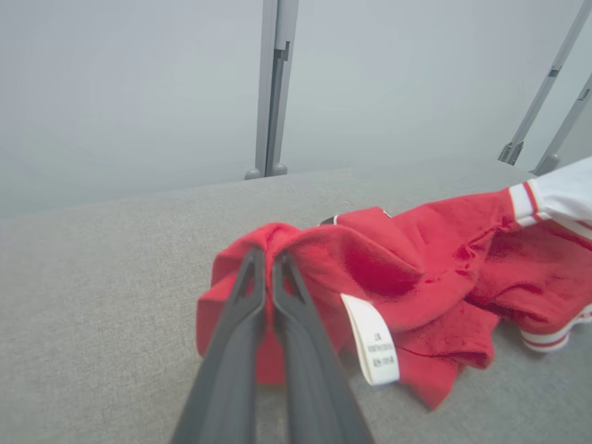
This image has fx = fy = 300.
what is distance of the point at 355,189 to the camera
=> about 41.0 cm
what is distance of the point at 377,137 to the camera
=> about 86.7 cm
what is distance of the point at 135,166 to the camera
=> about 58.2 cm
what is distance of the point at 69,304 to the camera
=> about 20.3 cm
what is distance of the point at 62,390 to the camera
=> about 15.5 cm
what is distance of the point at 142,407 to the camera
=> about 15.5 cm
